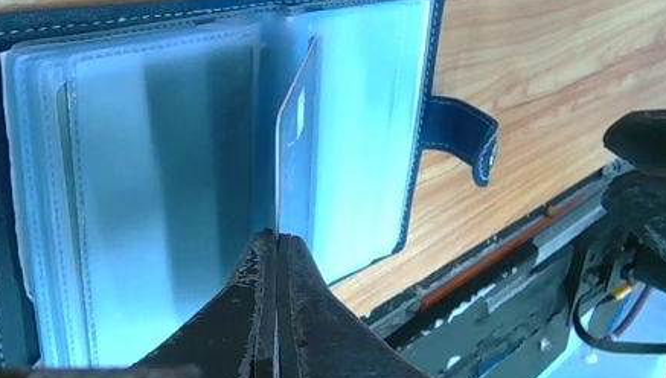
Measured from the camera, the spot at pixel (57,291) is 6 in away.
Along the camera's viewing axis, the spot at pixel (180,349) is 3 in out.
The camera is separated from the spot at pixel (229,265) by 7 in.
